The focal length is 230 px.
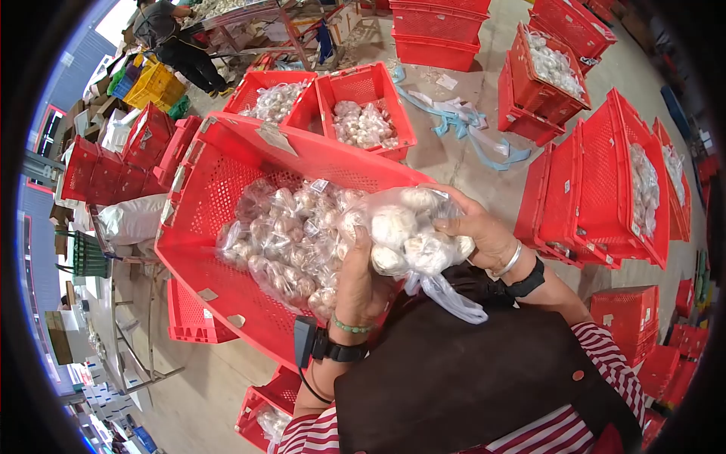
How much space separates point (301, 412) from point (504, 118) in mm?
1643

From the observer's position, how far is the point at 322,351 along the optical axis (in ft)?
0.870

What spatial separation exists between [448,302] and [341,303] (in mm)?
130

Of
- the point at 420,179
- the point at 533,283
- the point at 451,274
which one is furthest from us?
the point at 451,274

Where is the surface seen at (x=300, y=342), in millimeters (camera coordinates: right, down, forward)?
(-91, 146, 262)

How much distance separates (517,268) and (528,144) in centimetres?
143.4

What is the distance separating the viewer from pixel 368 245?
268 mm

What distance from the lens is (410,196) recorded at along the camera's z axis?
27.9 cm

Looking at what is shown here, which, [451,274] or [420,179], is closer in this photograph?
[420,179]

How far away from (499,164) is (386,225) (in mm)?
1332

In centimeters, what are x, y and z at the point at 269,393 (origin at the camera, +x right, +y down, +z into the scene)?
(-40.3, 64.9, 68.0)

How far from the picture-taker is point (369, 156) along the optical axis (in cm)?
39.3

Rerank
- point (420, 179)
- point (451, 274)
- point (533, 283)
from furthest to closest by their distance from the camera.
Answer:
point (451, 274), point (420, 179), point (533, 283)

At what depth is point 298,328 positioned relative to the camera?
0.872 ft

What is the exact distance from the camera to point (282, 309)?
564 millimetres

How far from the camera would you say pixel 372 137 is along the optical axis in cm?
120.6

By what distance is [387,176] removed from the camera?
0.418 m

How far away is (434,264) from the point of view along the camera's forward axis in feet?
0.777

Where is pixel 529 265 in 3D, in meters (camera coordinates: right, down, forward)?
(0.208, 0.048, 0.251)

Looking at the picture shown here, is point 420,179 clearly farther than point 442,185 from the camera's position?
Yes

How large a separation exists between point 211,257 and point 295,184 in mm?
365

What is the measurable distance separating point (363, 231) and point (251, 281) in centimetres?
52.0
